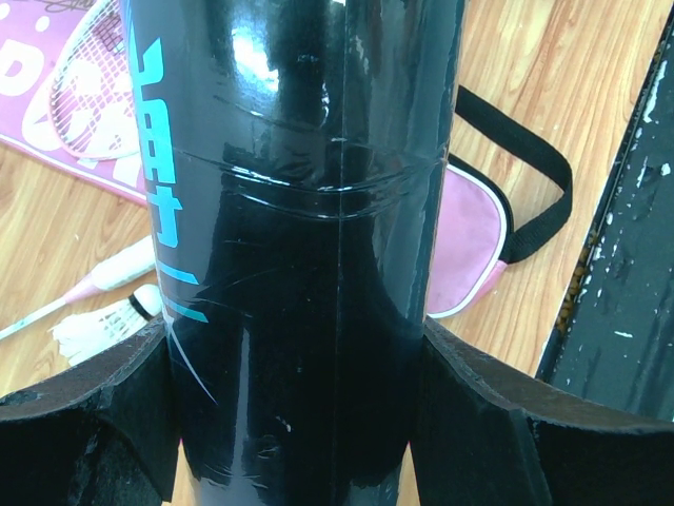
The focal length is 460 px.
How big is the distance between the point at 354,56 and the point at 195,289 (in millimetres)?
53

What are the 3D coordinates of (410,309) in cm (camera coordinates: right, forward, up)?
(1.5, 9.8, -1.2)

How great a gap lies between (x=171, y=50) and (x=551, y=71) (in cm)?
31.8

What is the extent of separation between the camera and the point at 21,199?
46.0 cm

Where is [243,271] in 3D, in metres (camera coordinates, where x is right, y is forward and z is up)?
(-0.018, 0.085, -0.004)

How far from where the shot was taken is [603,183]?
0.986 feet

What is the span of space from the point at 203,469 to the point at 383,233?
0.055 m

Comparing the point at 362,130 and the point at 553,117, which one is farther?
the point at 553,117

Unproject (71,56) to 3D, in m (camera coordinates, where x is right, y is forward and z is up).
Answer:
(-0.281, 0.458, 0.207)

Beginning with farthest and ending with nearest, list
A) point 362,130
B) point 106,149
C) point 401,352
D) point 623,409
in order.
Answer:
1. point 106,149
2. point 623,409
3. point 401,352
4. point 362,130

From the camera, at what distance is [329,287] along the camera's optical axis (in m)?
0.085

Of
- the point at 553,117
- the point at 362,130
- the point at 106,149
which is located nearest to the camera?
the point at 362,130

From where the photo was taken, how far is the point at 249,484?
0.329ft

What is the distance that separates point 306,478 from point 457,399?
4.2 centimetres

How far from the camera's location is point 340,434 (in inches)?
3.78

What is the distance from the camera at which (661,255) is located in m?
0.283

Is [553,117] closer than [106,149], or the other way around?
[553,117]

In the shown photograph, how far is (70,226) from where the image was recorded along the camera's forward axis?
0.430 meters

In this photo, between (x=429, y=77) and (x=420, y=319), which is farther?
(x=420, y=319)

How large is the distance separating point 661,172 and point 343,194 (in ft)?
0.959

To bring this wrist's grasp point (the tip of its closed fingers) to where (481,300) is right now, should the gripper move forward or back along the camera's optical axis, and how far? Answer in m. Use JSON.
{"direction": "forward", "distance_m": 0.157}

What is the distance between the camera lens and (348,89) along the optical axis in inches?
2.96

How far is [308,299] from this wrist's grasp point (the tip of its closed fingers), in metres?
0.064

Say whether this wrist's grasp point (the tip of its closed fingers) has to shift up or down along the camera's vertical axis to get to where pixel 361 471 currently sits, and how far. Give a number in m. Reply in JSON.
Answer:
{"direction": "down", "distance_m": 0.030}

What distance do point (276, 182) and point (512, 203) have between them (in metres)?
0.267

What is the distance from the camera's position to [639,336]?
0.277 m

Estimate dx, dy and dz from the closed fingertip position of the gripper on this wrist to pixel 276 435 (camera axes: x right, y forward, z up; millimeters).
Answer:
(0, -54, -20)
